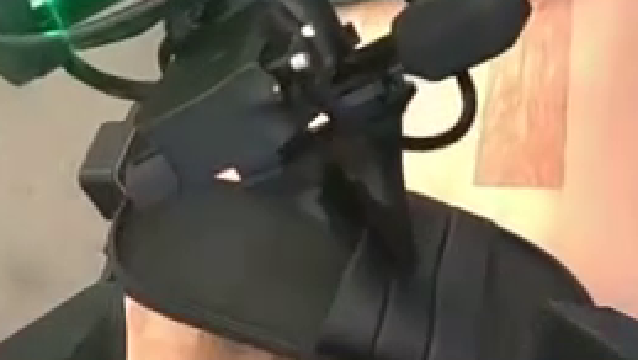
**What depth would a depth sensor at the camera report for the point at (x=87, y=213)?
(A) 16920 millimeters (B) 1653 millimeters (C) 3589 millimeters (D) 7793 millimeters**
B

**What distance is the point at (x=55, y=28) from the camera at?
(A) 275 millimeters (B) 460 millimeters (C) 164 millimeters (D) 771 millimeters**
A

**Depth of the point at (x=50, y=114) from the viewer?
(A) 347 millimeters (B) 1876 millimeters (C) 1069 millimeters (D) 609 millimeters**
B

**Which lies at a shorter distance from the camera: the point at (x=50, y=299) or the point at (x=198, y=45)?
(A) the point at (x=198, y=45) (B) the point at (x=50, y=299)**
A

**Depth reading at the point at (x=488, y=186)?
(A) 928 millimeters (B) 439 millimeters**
B

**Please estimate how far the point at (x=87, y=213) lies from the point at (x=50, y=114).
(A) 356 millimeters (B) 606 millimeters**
A

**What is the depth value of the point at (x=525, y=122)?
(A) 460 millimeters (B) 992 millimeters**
A

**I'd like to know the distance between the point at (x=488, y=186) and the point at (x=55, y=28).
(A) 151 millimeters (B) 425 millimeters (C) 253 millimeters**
C

